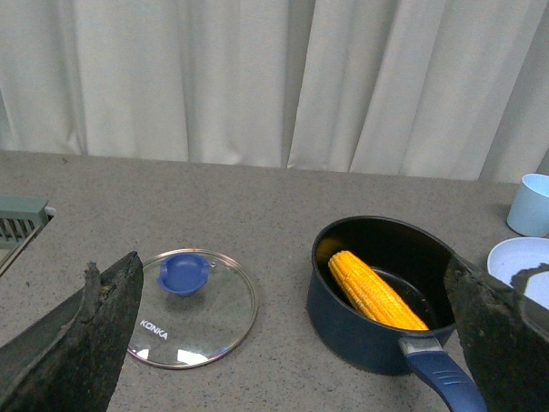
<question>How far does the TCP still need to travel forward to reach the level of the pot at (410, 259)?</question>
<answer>About 274 millimeters</answer>
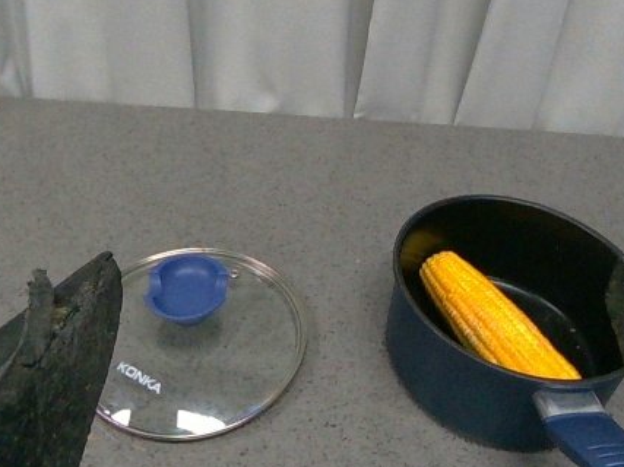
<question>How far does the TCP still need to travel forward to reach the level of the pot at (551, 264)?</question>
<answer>About 273 millimeters</answer>
